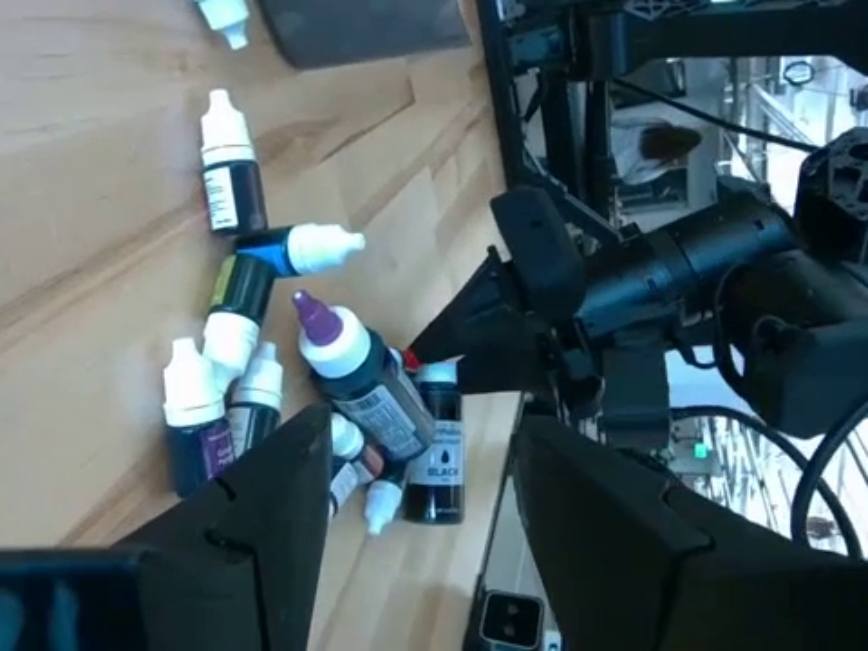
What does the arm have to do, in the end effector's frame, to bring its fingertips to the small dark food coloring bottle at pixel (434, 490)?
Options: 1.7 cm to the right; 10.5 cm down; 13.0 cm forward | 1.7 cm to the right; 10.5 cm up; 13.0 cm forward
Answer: 1.7 cm to the right; 10.5 cm down; 13.0 cm forward
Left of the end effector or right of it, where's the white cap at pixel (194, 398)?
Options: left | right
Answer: left
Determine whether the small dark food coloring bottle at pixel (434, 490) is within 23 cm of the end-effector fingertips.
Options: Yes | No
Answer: Yes
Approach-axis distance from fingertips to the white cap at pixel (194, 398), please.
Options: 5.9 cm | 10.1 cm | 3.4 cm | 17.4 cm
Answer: 3.4 cm
